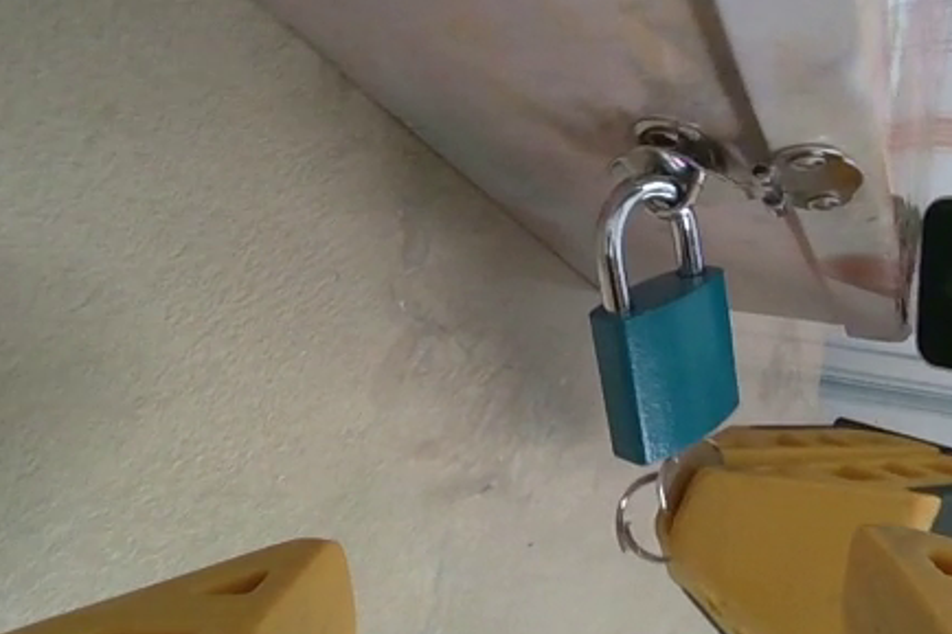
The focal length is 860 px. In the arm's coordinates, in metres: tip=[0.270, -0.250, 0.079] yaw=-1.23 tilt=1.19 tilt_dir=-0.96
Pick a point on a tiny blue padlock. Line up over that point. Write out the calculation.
Tiny blue padlock: at (663, 369)
Going straight down, the gripper lands at: (165, 467)
Gap right in the image ≈ 0.038 m
Gap up in the image ≈ 0.011 m
Image right, in the arm's axes = (cos(yaw), sin(yaw)) = (cos(-1.23), sin(-1.23)) = (0.334, -0.942)
Image up, in the arm's axes = (-sin(yaw), cos(yaw)) = (0.942, 0.334)
Move = gap right · image right + gap up · image up = 0.038 · (0.334, -0.942) + 0.011 · (0.942, 0.334) = (0.023, -0.032) m
Target = tip + move = (0.270, -0.250) + (0.023, -0.032) = (0.293, -0.282) m
Distance to move = √(0.023² + (-0.032)²) = 0.039 m
Lined up before the move (within 0.02 m)? 0.039 ≥ 0.02, so no
